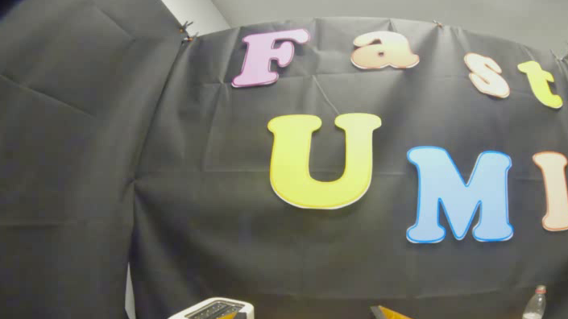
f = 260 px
hey which is further back, point (359, 224) or point (241, 35)
Options: point (241, 35) | point (359, 224)
Answer: point (241, 35)
hey which is further back, point (192, 217) or point (467, 240)
Options: point (192, 217) | point (467, 240)
Answer: point (192, 217)
hey which is further back, point (360, 55) or point (310, 168)
Options: point (360, 55) | point (310, 168)
Answer: point (360, 55)
Estimate the distance between the camera and point (207, 311).
Options: 141.6 cm | 82.1 cm | 47.6 cm | 27.6 cm
Answer: 47.6 cm
If you measured straight from point (359, 224) to point (192, 217) with a ruler, what would you get?
Options: 54.7 cm | 36.8 cm
Answer: 54.7 cm
